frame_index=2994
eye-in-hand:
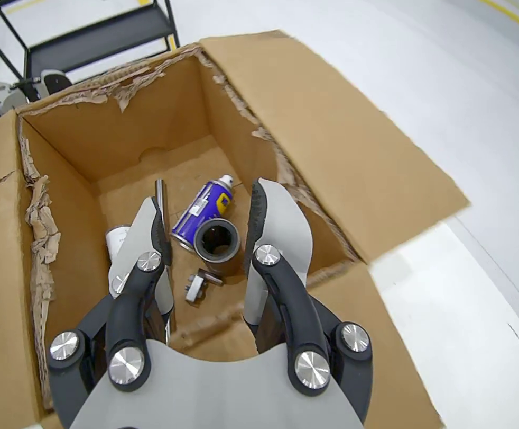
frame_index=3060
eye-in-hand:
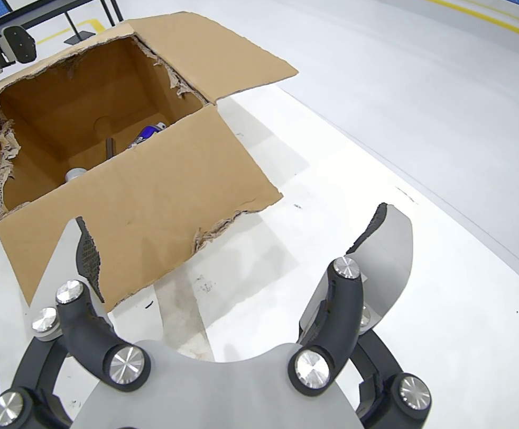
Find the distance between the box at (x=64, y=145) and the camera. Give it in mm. The camera depth at the box at (x=64, y=145) is 438 mm.
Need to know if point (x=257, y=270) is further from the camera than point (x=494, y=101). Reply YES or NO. NO.
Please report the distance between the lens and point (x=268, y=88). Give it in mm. The range from the camera to point (x=268, y=88) is 502 mm.
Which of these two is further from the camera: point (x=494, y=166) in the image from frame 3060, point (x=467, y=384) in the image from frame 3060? Of point (x=494, y=166) in the image from frame 3060 and point (x=467, y=384) in the image from frame 3060, the more distant from the viewpoint is point (x=494, y=166) in the image from frame 3060.
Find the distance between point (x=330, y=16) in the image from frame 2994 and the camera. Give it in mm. The distance between the camera and point (x=330, y=16) in the image from frame 2994 comes out to 1724 mm.
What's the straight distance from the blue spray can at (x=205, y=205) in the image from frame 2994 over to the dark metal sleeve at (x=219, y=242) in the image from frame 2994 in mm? The vector from the blue spray can at (x=205, y=205) in the image from frame 2994 to the dark metal sleeve at (x=219, y=242) in the image from frame 2994 has a length of 53 mm.
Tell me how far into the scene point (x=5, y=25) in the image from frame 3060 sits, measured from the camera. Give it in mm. In camera coordinates, point (x=5, y=25) in the image from frame 3060 has a depth of 964 mm.
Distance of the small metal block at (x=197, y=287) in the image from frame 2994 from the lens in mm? Judging by eye, the small metal block at (x=197, y=287) in the image from frame 2994 is 302 mm from the camera.
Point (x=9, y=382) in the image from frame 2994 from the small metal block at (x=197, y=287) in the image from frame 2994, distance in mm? As the crow flies, point (x=9, y=382) in the image from frame 2994 to the small metal block at (x=197, y=287) in the image from frame 2994 is 180 mm.
